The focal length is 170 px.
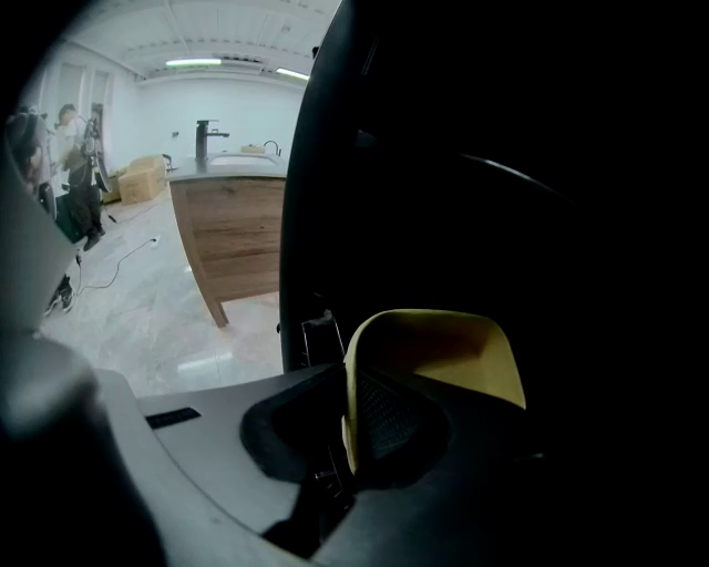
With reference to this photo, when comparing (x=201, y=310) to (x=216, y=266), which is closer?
(x=216, y=266)

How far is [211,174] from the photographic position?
354mm

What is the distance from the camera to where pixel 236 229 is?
0.52 metres

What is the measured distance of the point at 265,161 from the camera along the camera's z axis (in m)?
0.73

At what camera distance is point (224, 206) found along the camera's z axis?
1.435 ft

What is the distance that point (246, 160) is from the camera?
2.267 feet

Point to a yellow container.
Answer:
(443, 353)

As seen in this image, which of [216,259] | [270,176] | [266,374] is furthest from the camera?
[266,374]

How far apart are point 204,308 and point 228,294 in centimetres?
40.1

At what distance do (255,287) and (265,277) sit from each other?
77 mm

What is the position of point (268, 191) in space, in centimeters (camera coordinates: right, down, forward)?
(-28.4, -29.4, 48.7)

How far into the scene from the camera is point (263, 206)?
515 millimetres

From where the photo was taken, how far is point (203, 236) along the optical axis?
455mm

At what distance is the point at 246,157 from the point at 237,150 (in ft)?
15.82

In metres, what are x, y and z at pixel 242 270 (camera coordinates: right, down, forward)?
(-0.481, -0.034, 0.644)

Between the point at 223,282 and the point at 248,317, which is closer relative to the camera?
the point at 223,282

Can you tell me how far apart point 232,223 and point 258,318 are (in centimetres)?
64.7

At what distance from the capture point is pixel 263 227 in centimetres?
57.0
